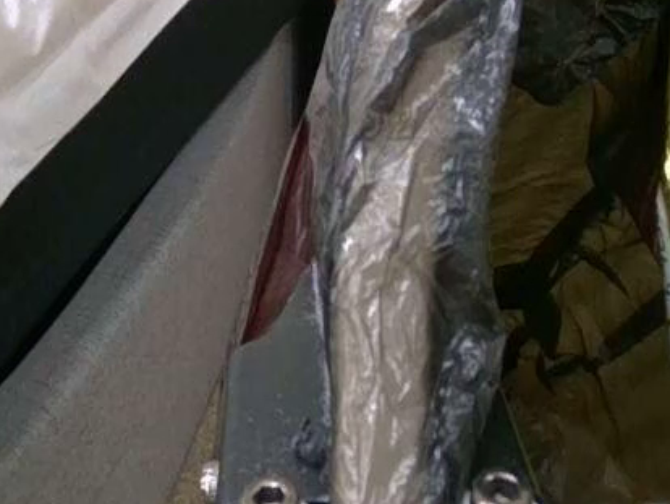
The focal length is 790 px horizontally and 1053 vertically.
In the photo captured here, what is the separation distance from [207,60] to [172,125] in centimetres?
8.5

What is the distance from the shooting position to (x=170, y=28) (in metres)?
0.679

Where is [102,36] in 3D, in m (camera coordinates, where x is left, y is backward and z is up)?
(0.152, -0.506, 0.105)

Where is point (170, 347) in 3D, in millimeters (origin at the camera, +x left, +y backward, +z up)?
(139, -660, -61)

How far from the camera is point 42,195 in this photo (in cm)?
52.9

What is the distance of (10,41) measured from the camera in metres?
0.417

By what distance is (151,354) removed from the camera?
62.2 centimetres

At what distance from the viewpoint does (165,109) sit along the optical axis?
0.690 m

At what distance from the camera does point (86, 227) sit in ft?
1.916

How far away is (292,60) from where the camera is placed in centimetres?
105.6

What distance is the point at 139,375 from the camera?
0.606 meters

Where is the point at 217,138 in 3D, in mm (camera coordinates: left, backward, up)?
(117, -777, 84)

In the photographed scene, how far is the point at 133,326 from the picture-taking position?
1.929ft
